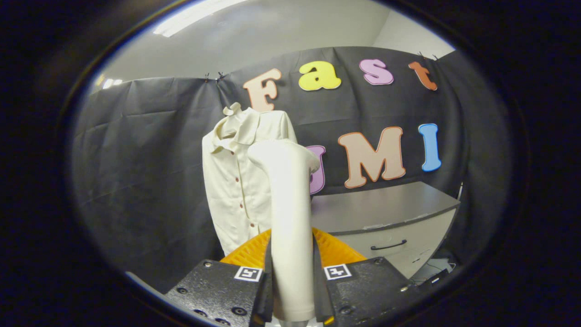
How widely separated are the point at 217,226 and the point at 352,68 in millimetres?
1165

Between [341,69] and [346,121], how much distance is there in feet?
1.242

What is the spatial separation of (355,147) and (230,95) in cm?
86.4

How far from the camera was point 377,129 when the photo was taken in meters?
0.664

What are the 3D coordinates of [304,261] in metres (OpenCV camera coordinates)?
(0.009, 0.077, 0.082)

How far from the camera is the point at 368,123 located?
67.2cm

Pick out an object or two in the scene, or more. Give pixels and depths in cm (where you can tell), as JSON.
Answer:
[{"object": "ceiling light panel", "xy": [200, 16]}, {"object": "cream shirt", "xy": [234, 182], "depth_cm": 48.7}, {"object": "pale steamer handle", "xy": [291, 227]}, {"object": "dark cloth wall", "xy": [136, 149]}, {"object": "grey cabinet", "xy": [387, 223], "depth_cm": 29.5}]

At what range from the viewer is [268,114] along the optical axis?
469 millimetres

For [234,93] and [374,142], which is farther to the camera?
[234,93]

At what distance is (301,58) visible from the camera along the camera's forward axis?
0.711 metres

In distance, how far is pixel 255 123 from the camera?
1.517 feet

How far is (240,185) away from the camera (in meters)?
0.473

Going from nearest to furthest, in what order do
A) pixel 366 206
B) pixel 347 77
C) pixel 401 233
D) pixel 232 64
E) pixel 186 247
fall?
pixel 401 233, pixel 366 206, pixel 186 247, pixel 347 77, pixel 232 64

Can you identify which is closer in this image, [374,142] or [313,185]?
[374,142]

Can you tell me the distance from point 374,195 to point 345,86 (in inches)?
25.60

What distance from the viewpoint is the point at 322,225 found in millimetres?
386

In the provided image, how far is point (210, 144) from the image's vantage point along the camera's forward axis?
512mm

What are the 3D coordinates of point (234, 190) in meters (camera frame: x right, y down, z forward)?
(-0.193, 0.103, 0.487)
